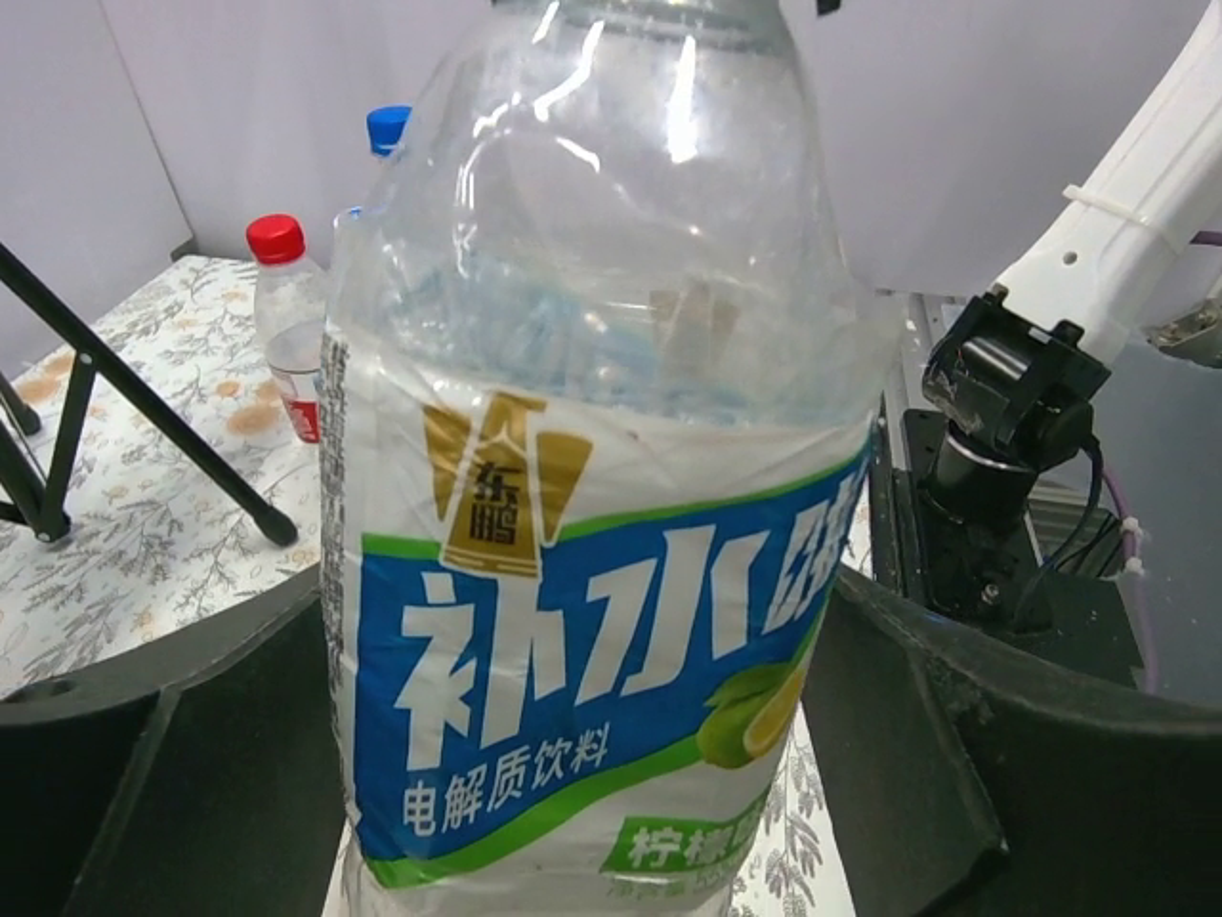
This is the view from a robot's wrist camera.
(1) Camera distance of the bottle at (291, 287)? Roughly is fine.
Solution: 0.46m
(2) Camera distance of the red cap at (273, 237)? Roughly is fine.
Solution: 0.44m
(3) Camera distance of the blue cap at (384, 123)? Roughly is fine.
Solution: 0.40m
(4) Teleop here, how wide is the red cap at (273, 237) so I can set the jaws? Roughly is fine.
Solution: 0.03m
